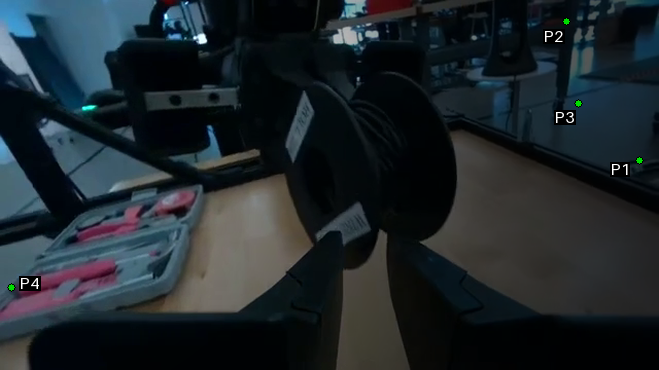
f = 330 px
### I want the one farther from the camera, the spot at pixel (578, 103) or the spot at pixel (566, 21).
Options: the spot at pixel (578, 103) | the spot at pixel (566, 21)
the spot at pixel (578, 103)

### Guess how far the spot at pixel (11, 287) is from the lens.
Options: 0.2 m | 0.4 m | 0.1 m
0.4 m

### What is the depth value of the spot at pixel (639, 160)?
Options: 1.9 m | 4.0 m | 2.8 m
1.9 m

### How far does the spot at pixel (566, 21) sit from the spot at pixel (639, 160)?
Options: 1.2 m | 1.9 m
1.2 m

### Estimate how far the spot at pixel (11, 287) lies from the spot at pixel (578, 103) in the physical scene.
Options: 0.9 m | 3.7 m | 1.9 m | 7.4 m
3.7 m

